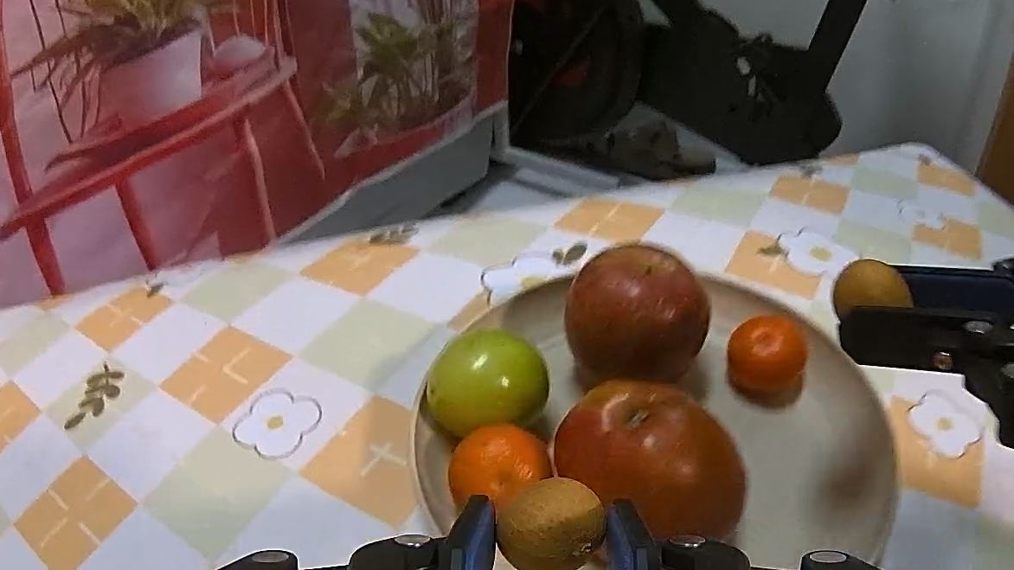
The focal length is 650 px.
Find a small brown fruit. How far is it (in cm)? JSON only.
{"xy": [552, 522], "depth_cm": 15.2}
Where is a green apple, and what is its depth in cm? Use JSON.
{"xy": [484, 378], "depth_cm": 24.1}
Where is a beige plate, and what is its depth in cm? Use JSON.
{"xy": [817, 456], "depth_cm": 26.1}
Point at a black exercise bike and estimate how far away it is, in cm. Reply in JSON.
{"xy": [586, 54], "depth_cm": 119.1}
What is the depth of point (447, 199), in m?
1.24
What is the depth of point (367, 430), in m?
0.28
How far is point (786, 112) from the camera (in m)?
1.06
